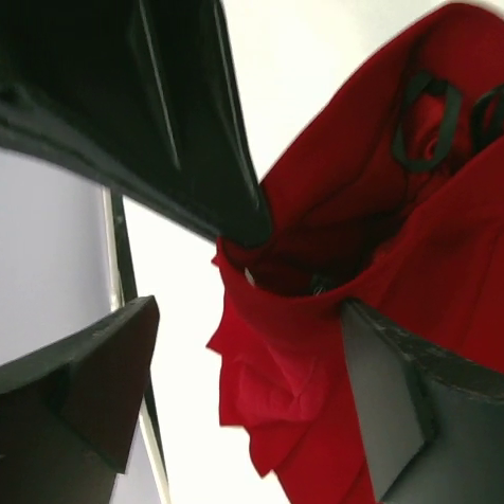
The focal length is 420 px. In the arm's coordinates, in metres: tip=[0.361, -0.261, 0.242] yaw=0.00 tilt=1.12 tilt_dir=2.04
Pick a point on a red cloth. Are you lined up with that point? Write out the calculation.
Red cloth: pixel (488, 270)
Going straight down, the gripper lands at: (248, 305)
Gap right in the image ~ 0.031 m
Gap up in the image ~ 0.014 m
Image right, in the arm's axes = (cos(yaw), sin(yaw)) = (cos(0.00), sin(0.00)) = (1.000, 0.000)
Image up, in the arm's axes = (-sin(yaw), cos(yaw)) = (0.000, 1.000)
Move = gap right * image right + gap up * image up = 0.031 * (1.000, 0.000) + 0.014 * (0.000, 1.000) = (0.031, 0.014) m
Goal = tip + move = (0.361, -0.261) + (0.031, 0.014) = (0.392, -0.247) m
Length of the move = sqrt(0.031**2 + 0.014**2) = 0.034 m
Lined up (within 0.02 m)? 0.034 >= 0.02, so no
